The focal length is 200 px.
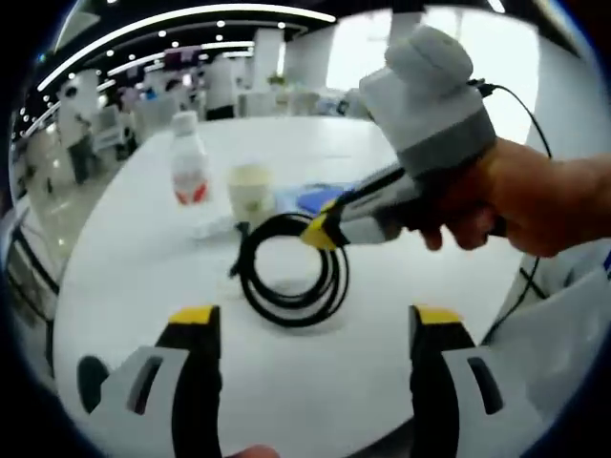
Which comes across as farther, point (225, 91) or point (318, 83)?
point (318, 83)

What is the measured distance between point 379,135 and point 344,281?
892mm

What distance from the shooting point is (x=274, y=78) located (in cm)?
274.8

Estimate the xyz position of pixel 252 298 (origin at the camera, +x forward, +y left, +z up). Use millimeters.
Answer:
(179, 58, -71)

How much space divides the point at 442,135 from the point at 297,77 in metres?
5.843

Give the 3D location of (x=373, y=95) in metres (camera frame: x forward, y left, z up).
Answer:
(0.089, -0.032, 0.068)

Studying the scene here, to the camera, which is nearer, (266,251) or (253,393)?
(253,393)

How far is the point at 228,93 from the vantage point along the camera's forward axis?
1957 millimetres

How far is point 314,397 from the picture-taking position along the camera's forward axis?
0.134 m

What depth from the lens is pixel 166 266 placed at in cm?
21.6

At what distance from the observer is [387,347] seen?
0.583ft

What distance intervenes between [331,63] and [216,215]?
465.6cm

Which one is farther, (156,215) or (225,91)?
(225,91)

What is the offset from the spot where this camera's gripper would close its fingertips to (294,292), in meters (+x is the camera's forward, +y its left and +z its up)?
(0.099, 0.019, -0.028)

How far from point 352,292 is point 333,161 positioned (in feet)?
1.293

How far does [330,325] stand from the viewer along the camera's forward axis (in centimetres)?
19.6

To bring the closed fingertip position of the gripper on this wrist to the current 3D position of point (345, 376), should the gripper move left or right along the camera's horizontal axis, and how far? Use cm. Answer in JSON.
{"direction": "right", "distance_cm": 3.3}

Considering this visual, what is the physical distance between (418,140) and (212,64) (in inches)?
105.46

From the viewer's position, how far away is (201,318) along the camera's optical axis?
8.5cm

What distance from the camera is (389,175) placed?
0.154 m

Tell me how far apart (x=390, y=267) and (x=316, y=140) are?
0.552m

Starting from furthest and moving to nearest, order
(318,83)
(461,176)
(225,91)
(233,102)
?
(318,83)
(233,102)
(225,91)
(461,176)

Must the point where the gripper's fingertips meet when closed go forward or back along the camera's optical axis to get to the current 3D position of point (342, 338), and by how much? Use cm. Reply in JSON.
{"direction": "forward", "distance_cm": 6.2}

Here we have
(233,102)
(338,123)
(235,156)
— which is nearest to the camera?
(235,156)

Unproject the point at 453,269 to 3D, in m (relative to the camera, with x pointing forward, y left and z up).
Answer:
(0.274, -0.236, -0.076)

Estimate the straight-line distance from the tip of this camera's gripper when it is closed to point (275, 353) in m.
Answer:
0.092

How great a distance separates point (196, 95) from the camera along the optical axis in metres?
1.951
